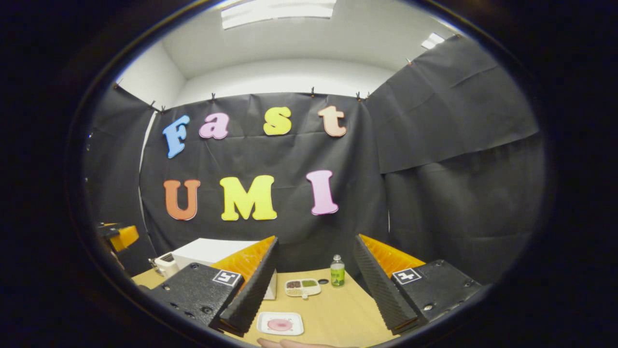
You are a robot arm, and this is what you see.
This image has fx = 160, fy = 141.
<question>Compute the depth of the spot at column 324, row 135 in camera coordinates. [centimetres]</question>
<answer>106.3 cm.</answer>
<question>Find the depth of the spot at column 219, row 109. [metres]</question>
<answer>The depth is 0.958 m.</answer>
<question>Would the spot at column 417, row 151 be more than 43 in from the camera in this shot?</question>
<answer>No.</answer>
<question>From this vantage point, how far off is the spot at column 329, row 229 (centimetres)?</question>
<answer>The depth is 97.4 cm.</answer>
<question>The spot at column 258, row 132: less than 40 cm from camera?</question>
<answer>No.</answer>
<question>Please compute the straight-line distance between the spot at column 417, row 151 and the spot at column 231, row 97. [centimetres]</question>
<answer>Somewhere around 139.0 cm.</answer>
